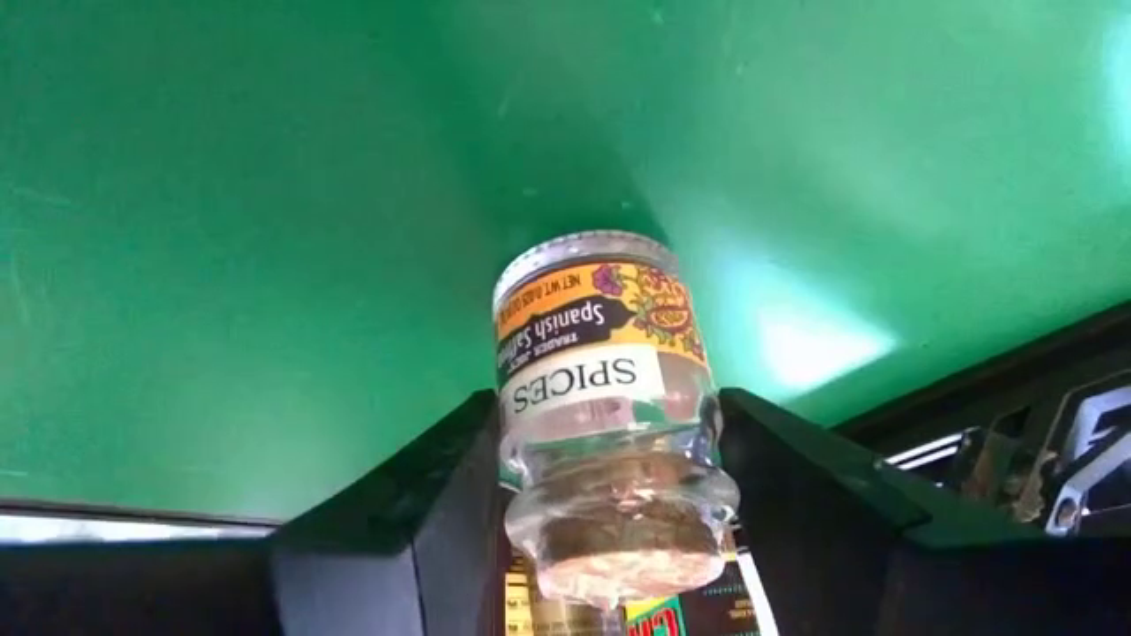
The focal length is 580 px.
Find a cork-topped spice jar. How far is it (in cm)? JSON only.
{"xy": [608, 423], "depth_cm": 9.0}
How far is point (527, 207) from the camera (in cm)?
10.9
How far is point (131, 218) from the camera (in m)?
0.103
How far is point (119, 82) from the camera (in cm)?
8.4
